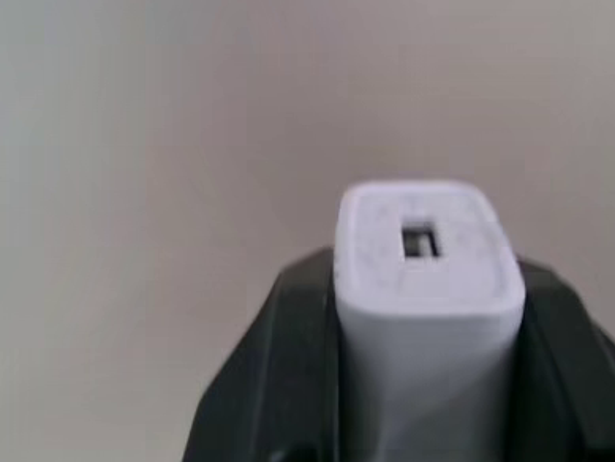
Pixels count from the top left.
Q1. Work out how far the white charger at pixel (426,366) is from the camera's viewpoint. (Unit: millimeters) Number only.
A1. 70

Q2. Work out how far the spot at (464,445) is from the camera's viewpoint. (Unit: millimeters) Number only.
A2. 75

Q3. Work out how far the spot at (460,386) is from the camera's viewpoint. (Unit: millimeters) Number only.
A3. 71

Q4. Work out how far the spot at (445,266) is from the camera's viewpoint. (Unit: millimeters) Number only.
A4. 75

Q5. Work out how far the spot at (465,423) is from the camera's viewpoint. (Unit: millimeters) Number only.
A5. 74

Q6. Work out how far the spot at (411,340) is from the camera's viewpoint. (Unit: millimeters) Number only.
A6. 69

